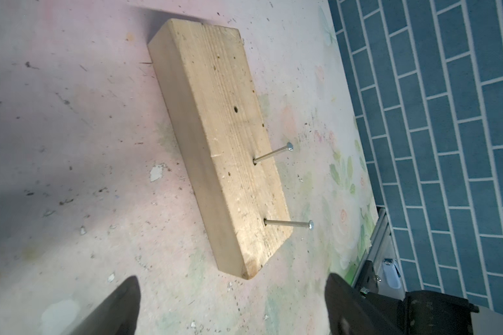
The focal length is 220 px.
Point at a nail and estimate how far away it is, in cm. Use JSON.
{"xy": [288, 146], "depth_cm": 23.4}
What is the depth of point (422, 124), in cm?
51.3
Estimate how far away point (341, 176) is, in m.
0.45
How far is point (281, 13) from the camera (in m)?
0.36
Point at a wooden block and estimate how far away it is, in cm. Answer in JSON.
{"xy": [197, 52], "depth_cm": 17.5}
